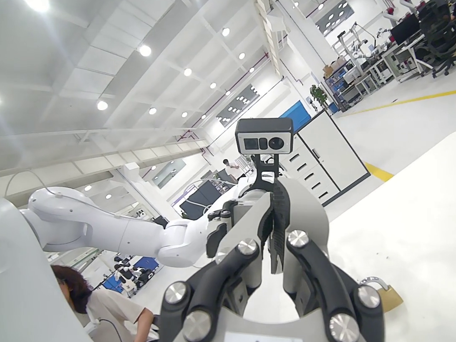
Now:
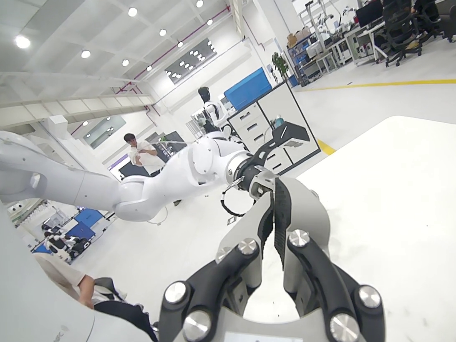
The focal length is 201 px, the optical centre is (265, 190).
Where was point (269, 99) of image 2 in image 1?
[310, 128]
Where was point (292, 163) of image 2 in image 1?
[339, 190]
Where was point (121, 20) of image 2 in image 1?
[179, 79]
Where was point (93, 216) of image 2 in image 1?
hidden
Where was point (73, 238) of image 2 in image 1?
[139, 269]
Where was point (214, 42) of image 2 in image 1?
[256, 86]
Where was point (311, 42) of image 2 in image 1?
[347, 69]
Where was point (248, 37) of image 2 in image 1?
[286, 76]
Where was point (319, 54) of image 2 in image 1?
[357, 78]
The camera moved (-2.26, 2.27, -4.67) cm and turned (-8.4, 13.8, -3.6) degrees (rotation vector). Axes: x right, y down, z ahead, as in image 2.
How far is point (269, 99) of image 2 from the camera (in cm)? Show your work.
In image 1: (310, 128)
Lens distortion: small
Without the rotation = (310, 128) rotated by (8.4, -13.8, 3.6) degrees = (267, 98)
Parallax in x = 267 - 269 = -2 px, too small to triangulate
Depth ≈ 197.1 cm
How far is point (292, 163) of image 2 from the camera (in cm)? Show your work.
In image 1: (339, 190)
Lens distortion: small
Without the rotation = (339, 190) rotated by (8.4, -13.8, 3.6) degrees = (289, 164)
Parallax in x = 289 - 292 = -3 px, too small to triangulate
Depth ≈ 241.1 cm
